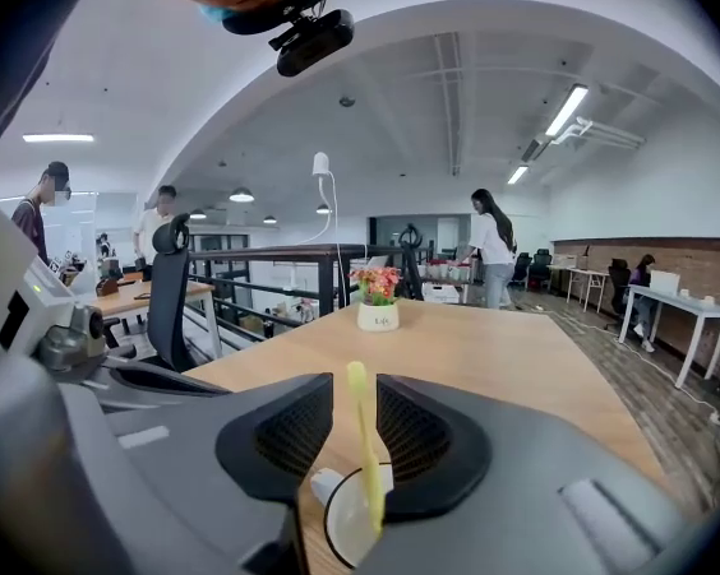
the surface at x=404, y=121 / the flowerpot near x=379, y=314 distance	13 feet
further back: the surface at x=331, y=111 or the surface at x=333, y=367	the surface at x=331, y=111
